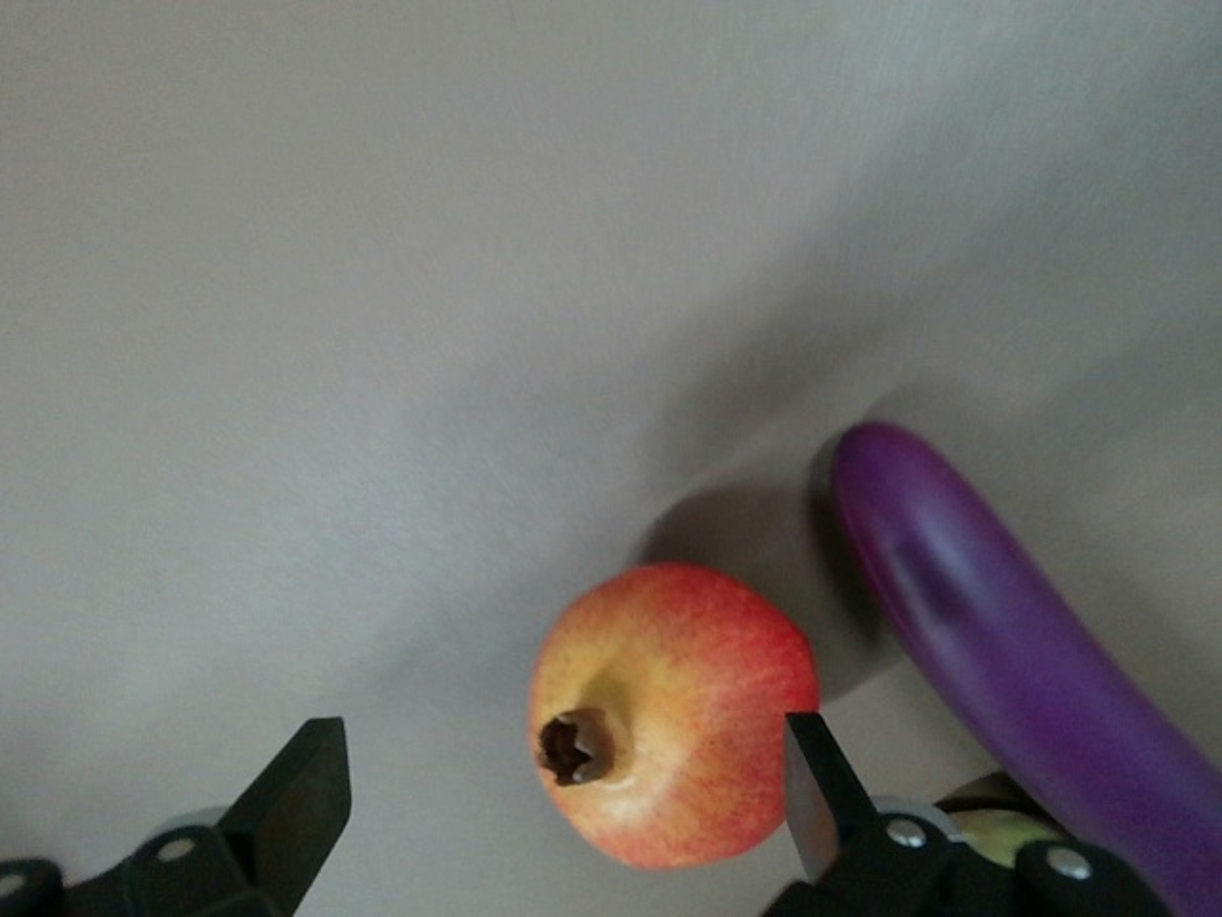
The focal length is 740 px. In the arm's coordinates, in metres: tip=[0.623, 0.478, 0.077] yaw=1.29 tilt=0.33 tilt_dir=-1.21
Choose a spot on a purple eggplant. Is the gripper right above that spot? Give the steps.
Purple eggplant: at (1001, 623)
Going straight down, the gripper lands at: (578, 708)
Offset right in the picture ≈ 0.094 m
Offset up in the picture ≈ 0.018 m
Picture right, in the arm's axes = (cos(yaw), sin(yaw)) = (cos(1.29), sin(1.29)) = (0.277, 0.961)
Picture up, in the arm's axes = (-sin(yaw), cos(yaw)) = (-0.961, 0.277)
Move = offset right · picture right + offset up · picture up = 0.094 · (0.277, 0.961) + 0.018 · (-0.961, 0.277) = (0.009, 0.095) m
Goal = tip + move = (0.623, 0.478) + (0.009, 0.095) = (0.632, 0.573) m
Distance to move = √(0.009² + 0.095²) = 0.095 m
Lined up (within 0.02 m)? 0.095 ≥ 0.02, so no
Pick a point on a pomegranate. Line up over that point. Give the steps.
Pomegranate: at (673, 711)
Going straight down, the gripper lands at: (578, 708)
Offset right in the picture ≈ 0.022 m
Offset up in the picture ≈ 0.001 m
Picture right, in the arm's axes = (cos(yaw), sin(yaw)) = (cos(1.29), sin(1.29)) = (0.277, 0.961)
Picture up, in the arm's axes = (-sin(yaw), cos(yaw)) = (-0.961, 0.277)
Move = offset right · picture right + offset up · picture up = 0.022 · (0.277, 0.961) + 0.001 · (-0.961, 0.277) = (0.005, 0.021) m
Goal = tip + move = (0.623, 0.478) + (0.005, 0.021) = (0.628, 0.499) m
Distance to move = √(0.005² + 0.021²) = 0.022 m
Lined up before moving (within 0.02 m)? 0.022 ≥ 0.02, so no
